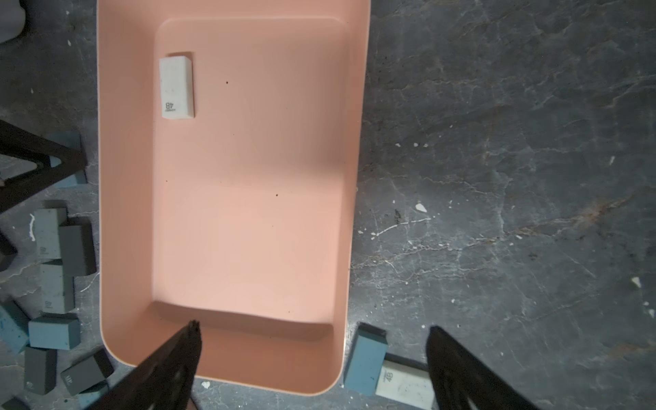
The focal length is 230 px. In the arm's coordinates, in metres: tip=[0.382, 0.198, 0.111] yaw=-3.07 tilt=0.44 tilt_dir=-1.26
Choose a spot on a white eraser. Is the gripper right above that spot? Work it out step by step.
White eraser: pixel (176, 87)
Where the gripper would land: (331, 265)
Gap right in the picture: about -0.127 m
Gap up in the picture: about 0.137 m
Picture right, in the arm's axes = (cos(yaw), sin(yaw)) = (cos(-3.07), sin(-3.07)) = (-0.997, -0.072)
Picture up, in the arm's axes = (-sin(yaw), cos(yaw)) = (0.072, -0.997)
Move = gap right * picture right + gap up * picture up = -0.127 * (-0.997, -0.072) + 0.137 * (0.072, -0.997) = (0.136, -0.127) m
Goal = tip + move = (0.382, 0.198) + (0.136, -0.127) = (0.518, 0.071) m
Distance to move = sqrt(0.136^2 + (-0.127)^2) = 0.186 m
Lined up (within 0.02 m)? 0.186 >= 0.02, so no
